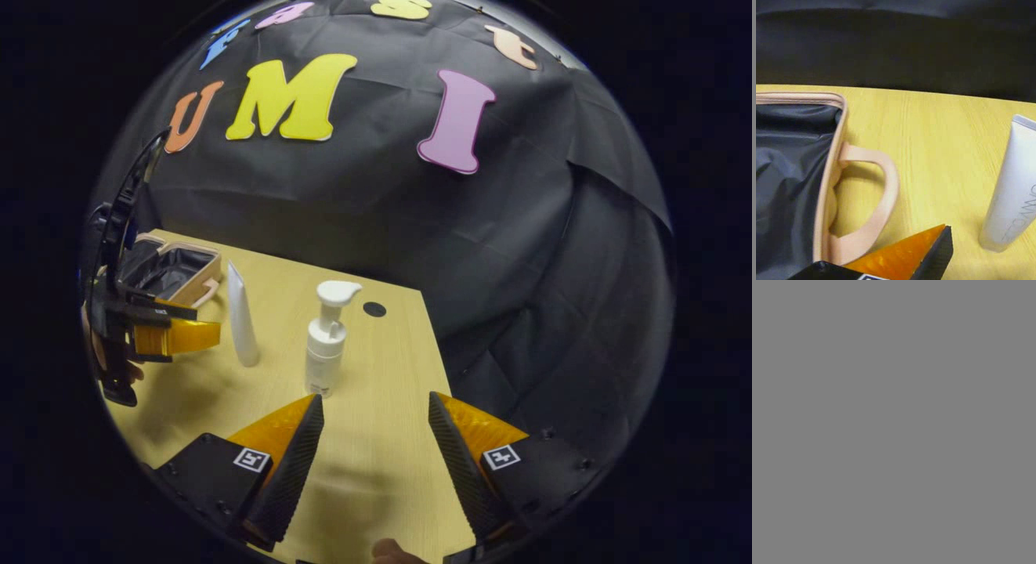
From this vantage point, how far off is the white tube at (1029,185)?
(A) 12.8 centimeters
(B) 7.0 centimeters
(A) 12.8 centimeters

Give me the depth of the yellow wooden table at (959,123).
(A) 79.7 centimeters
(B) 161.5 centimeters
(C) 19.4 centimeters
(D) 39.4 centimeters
(D) 39.4 centimeters

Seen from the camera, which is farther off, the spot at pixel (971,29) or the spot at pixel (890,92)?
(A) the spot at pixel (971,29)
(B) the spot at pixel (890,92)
(B) the spot at pixel (890,92)

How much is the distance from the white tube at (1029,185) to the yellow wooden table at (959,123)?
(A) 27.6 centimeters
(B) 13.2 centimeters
(A) 27.6 centimeters

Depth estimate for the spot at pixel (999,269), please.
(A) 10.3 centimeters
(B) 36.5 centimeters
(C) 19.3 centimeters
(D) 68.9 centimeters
(C) 19.3 centimeters

